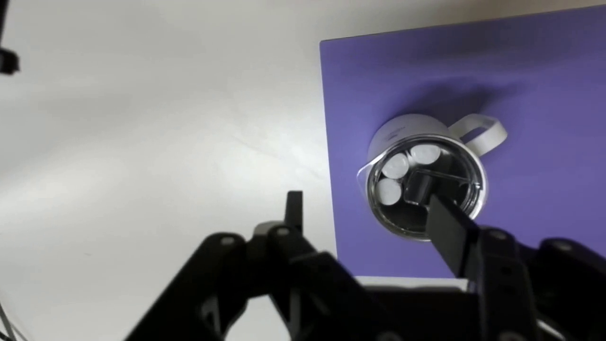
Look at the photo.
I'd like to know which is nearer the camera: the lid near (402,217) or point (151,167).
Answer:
the lid near (402,217)
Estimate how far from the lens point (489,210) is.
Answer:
35.7 cm
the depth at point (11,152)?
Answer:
44.7 cm
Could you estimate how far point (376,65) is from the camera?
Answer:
33.4 cm
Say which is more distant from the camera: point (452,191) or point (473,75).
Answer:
point (473,75)
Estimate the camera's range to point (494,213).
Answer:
35.6 cm
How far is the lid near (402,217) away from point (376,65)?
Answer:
15.0 cm
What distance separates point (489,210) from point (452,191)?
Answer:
12.3 cm
